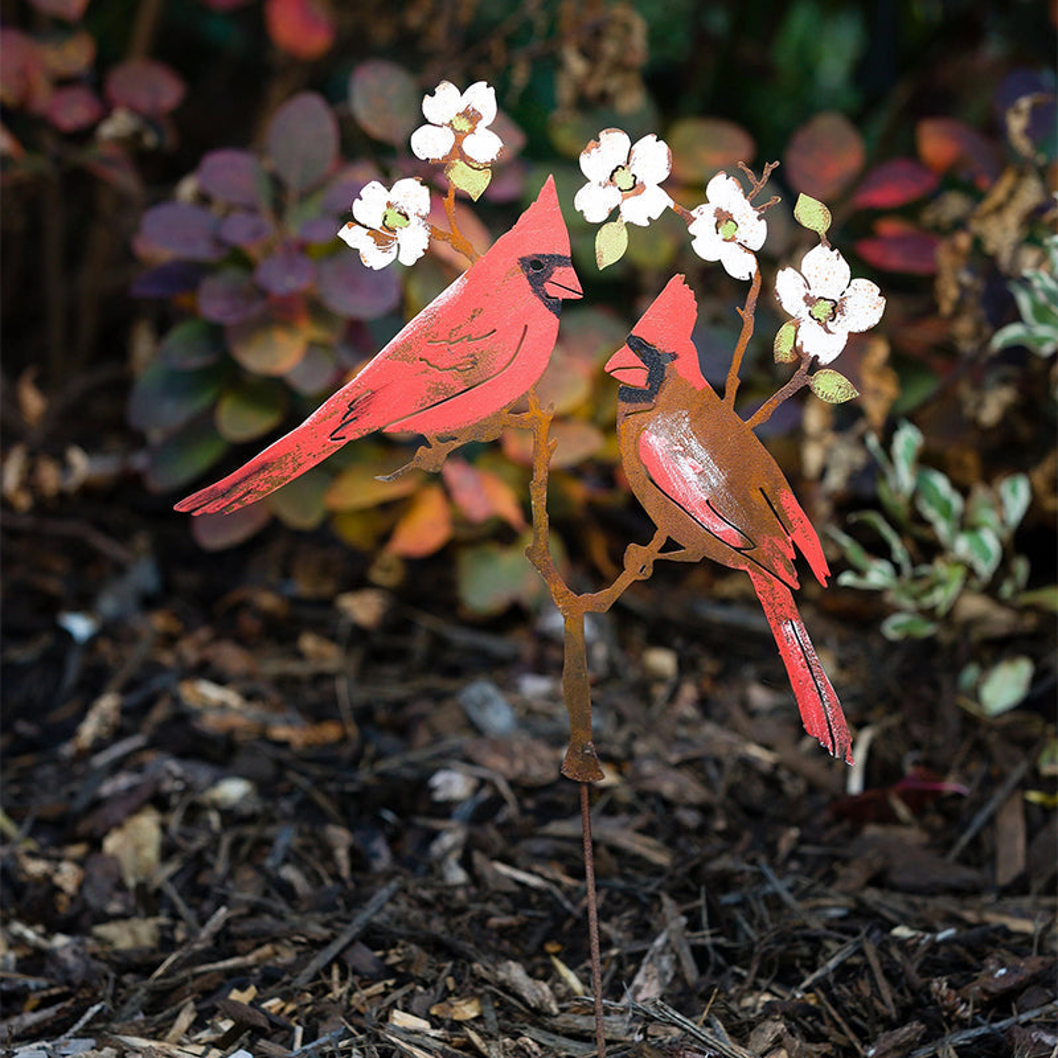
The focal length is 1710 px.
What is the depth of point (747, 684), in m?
0.95
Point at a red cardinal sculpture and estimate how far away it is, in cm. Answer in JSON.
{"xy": [717, 489], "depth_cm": 60.9}
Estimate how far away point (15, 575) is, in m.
1.02
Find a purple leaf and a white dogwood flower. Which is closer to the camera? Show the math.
Purple leaf: at (303, 140), depth ~ 88.8 cm
White dogwood flower: at (827, 302), depth ~ 60.7 cm
Compare the depths: 60.7 < 88.8
Closer: white dogwood flower
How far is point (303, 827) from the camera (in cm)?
82.0
